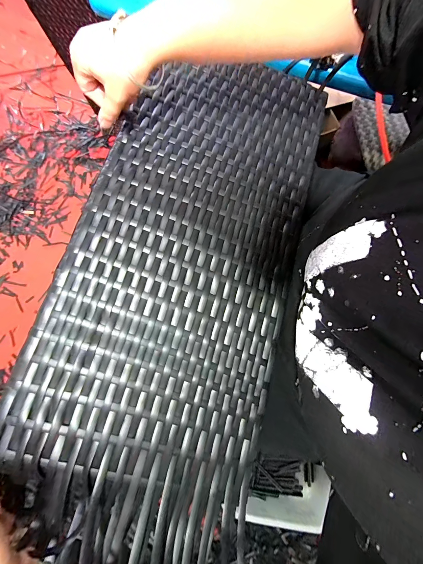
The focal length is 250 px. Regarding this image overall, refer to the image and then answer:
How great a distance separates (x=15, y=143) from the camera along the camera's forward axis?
106.0cm

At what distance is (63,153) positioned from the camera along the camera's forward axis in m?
1.04

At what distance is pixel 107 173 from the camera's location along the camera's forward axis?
1.068ft

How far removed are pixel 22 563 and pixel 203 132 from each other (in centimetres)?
49.3

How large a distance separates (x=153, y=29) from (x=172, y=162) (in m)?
0.15

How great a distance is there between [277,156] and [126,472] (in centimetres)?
44.9

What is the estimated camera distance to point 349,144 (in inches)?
35.02

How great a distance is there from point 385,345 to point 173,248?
0.24 meters

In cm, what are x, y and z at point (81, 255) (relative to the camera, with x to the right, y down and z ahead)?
(-15.7, -3.7, 31.3)

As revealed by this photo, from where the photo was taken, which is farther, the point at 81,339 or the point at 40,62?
the point at 40,62

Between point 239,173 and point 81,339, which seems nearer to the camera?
point 81,339

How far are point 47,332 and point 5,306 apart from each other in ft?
2.76

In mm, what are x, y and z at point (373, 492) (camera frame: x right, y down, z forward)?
(112, 141, 192)

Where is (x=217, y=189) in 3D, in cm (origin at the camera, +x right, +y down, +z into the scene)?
(0.9, -13.6, 35.0)

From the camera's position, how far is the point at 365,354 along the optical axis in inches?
7.89

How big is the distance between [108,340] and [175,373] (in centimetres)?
8.8

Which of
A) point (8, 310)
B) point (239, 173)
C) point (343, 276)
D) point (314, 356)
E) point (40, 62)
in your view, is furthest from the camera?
point (40, 62)

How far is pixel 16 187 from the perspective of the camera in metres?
1.02

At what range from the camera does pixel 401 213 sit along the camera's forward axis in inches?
7.15

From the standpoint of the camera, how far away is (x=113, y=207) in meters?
0.32

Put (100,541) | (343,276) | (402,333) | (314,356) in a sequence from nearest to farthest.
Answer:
1. (402,333)
2. (343,276)
3. (314,356)
4. (100,541)

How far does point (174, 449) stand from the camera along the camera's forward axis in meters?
0.32

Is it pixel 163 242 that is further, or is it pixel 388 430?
pixel 163 242
